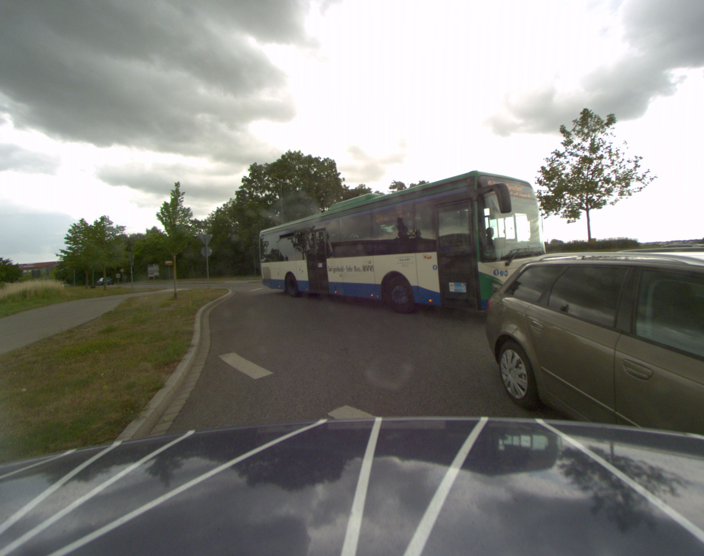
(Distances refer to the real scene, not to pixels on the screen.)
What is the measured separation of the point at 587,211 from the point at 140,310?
70.5 ft

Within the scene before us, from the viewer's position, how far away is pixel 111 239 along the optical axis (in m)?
27.6

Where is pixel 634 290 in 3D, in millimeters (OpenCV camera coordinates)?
(1807, 82, 1841)

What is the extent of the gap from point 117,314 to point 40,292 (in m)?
13.0

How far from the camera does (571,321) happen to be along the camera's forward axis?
98.9 inches

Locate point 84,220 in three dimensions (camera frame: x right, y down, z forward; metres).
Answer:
(-24.88, -5.48, 31.50)

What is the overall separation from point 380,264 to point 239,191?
40.7 meters

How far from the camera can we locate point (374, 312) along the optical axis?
873cm

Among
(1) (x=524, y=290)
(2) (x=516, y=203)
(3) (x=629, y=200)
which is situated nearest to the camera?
(1) (x=524, y=290)

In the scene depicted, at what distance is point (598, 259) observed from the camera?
12190 millimetres

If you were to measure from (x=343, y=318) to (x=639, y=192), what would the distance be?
55.0 feet

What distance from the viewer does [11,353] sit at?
692 cm

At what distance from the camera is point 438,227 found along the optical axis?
741cm

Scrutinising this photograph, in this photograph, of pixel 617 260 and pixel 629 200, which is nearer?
pixel 617 260

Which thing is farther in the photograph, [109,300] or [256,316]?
[109,300]

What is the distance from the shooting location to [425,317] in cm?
775

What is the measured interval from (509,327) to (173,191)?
15815 mm

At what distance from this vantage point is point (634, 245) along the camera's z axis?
1429 cm

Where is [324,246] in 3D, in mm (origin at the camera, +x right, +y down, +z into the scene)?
(-818, -1029, 10013)

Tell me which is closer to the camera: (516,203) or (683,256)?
(516,203)

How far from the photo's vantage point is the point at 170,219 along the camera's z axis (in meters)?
14.1

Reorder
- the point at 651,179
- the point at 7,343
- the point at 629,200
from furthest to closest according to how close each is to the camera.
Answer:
1. the point at 629,200
2. the point at 651,179
3. the point at 7,343

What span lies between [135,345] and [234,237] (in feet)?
145
